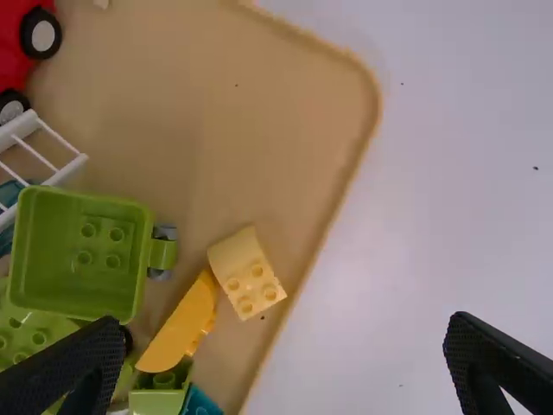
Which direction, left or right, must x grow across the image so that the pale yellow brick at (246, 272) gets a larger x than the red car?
right
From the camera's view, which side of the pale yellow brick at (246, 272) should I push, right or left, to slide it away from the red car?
left
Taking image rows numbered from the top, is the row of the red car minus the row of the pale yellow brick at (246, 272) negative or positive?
negative
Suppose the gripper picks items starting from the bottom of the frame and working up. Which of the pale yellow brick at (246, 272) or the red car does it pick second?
the red car
